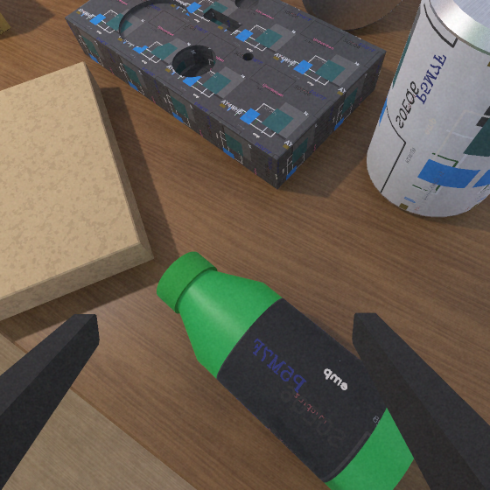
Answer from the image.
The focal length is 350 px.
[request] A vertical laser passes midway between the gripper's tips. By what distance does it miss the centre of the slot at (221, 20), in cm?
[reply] 22
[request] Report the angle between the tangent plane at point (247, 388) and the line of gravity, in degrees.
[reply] 44
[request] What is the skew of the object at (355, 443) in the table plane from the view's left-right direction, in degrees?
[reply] 41
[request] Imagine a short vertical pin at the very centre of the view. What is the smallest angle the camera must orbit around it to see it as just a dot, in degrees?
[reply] 24
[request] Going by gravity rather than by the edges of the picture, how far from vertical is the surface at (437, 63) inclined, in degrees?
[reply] 0
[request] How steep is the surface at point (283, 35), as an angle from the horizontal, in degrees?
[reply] 0
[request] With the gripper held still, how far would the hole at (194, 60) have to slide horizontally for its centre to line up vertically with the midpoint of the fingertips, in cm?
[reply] 19
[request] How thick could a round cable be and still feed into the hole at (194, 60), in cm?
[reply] 3
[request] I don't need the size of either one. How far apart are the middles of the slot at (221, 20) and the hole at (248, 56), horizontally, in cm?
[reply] 4
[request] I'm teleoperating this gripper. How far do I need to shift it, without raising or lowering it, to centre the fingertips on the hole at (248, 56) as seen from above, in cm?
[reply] 19
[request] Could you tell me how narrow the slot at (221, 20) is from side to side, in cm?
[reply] 1
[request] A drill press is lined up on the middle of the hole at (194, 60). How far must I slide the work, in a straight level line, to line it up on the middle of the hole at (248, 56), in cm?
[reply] 4
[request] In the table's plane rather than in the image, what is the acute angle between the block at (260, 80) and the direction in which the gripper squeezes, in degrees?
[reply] 43
